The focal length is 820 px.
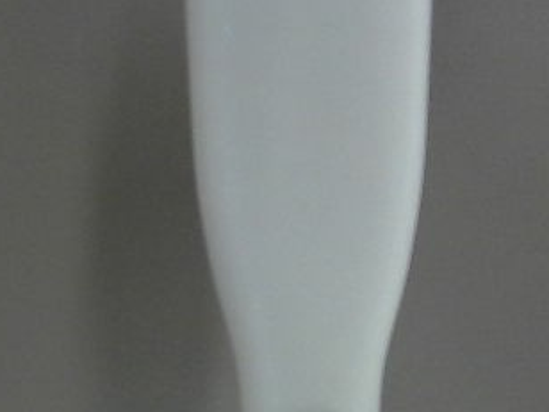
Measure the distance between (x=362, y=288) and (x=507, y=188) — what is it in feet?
0.723

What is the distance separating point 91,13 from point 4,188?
78mm

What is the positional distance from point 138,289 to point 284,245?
8.73 inches

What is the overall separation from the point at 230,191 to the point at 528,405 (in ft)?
0.847

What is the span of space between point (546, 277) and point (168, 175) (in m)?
0.156

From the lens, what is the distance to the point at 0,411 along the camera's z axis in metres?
0.340

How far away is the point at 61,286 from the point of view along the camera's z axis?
0.333 meters

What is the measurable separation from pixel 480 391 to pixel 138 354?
0.462ft

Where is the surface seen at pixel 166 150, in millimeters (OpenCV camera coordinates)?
(-43, -22, 325)

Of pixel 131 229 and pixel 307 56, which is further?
pixel 131 229

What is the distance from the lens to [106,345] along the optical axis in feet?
1.103

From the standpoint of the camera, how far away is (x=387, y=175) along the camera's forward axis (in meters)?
0.122

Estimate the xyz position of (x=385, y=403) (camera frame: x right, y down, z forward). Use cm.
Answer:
(4.6, 8.1, 34.0)

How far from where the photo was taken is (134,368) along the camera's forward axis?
338mm

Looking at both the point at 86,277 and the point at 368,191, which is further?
the point at 86,277

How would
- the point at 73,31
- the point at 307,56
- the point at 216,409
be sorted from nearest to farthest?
1. the point at 307,56
2. the point at 73,31
3. the point at 216,409

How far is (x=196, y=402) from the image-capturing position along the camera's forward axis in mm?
339

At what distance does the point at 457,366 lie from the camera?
13.29 inches

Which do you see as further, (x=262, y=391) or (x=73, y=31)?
(x=73, y=31)

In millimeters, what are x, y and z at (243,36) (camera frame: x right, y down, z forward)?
(-5, -24, 119)

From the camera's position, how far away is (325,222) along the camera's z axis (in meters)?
0.120

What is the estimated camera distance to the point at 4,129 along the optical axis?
1.063ft

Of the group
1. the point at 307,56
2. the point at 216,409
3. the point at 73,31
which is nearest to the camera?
the point at 307,56
